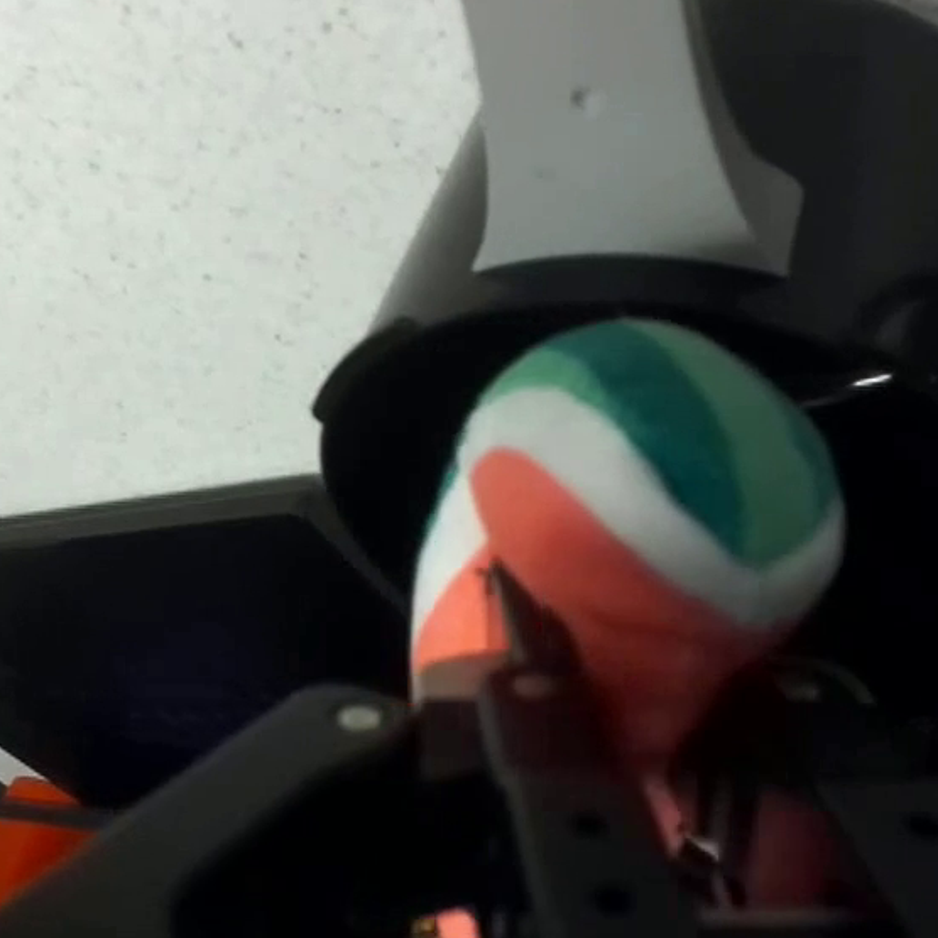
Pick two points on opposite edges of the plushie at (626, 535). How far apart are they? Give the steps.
Physical span ≈ 4.3 cm
Edges: (452, 456), (806, 616)
Span in the image = √((806 - 452)² + (616 - 456)²) = 388 px
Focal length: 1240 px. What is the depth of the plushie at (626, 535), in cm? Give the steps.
Depth = focal length · physical span / span in the image = 1240 · 4.3 / 388 = 13.7 cm
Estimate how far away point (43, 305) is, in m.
0.347
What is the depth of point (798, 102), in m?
0.170
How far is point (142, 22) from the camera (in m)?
0.251
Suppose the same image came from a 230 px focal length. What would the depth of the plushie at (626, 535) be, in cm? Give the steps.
Depth = focal length · physical span / span in the image = 230 · 4.3 / 388 = 2.5 cm
